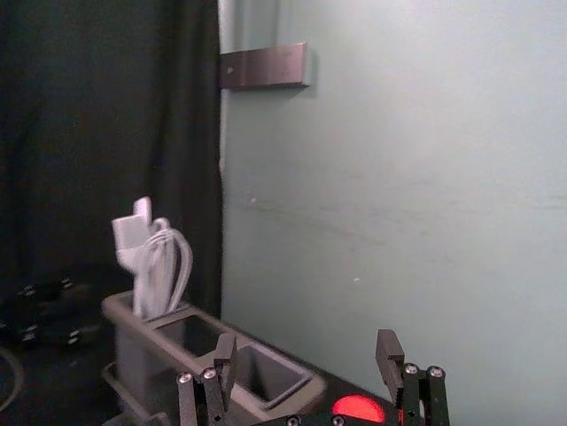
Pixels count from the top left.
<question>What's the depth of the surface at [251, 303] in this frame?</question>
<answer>Around 99.9 cm.</answer>
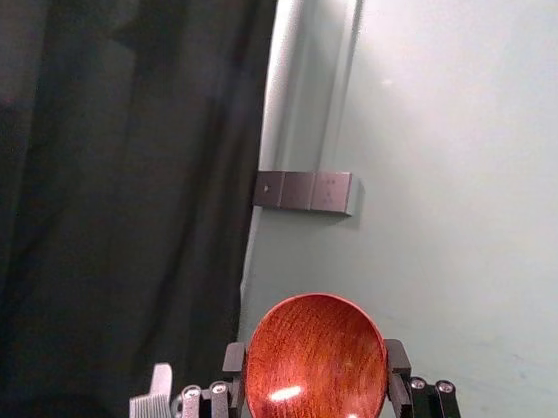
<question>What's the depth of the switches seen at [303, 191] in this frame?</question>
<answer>Around 86.9 cm.</answer>
